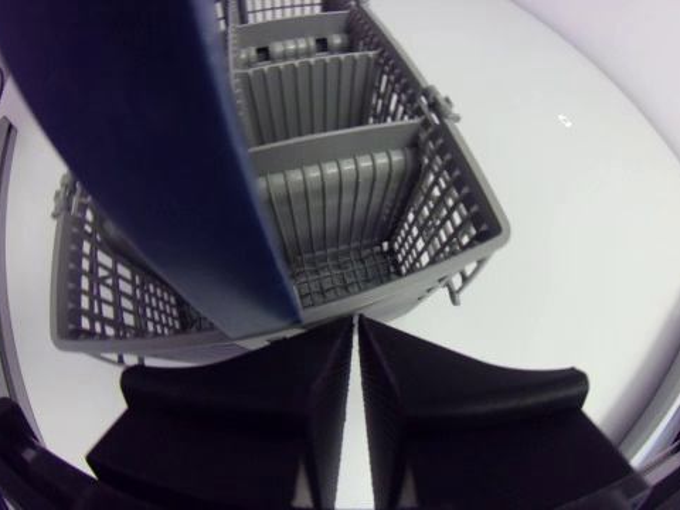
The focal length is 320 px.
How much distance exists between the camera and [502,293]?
8.16 inches

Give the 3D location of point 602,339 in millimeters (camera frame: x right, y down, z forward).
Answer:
(214, 74, 193)

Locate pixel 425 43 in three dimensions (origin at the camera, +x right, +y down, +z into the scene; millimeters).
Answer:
(100, -255, 318)

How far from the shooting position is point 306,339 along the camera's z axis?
0.078 m

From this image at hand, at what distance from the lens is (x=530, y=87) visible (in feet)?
0.994

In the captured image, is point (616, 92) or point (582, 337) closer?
point (582, 337)

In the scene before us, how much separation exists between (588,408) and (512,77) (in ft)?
1.195

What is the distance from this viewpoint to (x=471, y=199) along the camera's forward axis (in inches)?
5.03

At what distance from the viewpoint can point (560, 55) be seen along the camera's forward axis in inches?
13.83

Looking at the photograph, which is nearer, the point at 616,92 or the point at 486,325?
the point at 486,325

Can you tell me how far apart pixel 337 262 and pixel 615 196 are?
1.008 feet

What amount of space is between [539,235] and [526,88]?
8.14 inches

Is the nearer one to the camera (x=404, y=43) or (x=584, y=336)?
(x=584, y=336)

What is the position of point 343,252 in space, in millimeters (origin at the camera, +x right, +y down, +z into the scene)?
(2, -1, 204)

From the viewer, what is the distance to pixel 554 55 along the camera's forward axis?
1.141 feet

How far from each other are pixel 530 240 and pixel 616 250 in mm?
114

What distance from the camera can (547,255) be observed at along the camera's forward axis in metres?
0.219

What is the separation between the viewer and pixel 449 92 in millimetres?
282

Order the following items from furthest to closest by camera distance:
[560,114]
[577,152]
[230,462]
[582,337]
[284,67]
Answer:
[560,114]
[577,152]
[582,337]
[284,67]
[230,462]

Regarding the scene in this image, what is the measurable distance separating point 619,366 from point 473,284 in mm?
164

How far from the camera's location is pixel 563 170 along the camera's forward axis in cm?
25.4

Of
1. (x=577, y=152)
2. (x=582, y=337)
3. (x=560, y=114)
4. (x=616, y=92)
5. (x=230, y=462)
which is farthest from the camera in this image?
(x=616, y=92)

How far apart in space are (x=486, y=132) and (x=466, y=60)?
125mm
